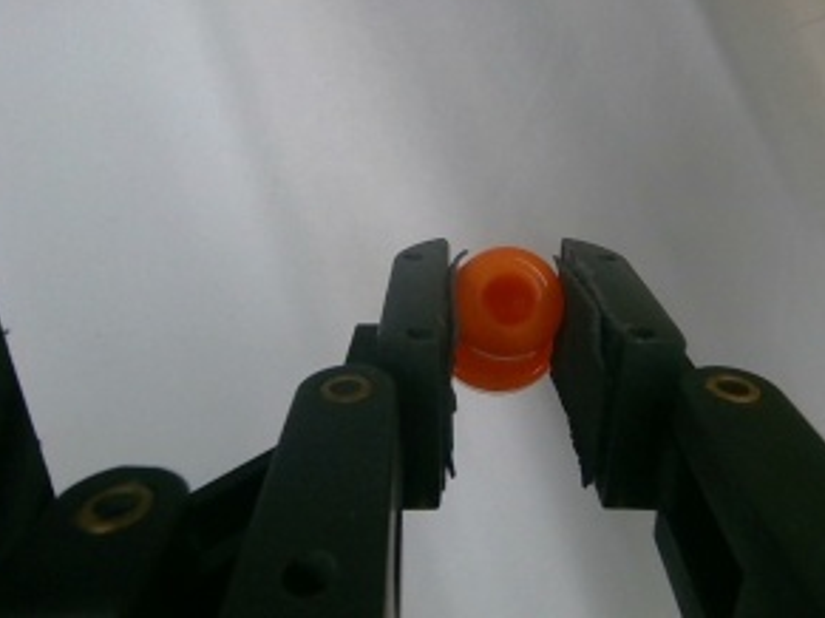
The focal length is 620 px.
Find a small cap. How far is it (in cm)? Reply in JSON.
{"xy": [506, 318], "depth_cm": 9.8}
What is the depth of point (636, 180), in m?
0.20
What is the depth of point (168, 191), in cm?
19.8
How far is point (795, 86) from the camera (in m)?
0.20
